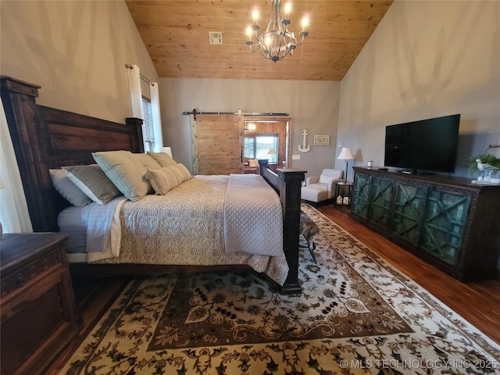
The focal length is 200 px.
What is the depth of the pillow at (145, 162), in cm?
234.0
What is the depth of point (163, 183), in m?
1.892
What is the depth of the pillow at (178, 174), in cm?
255.5
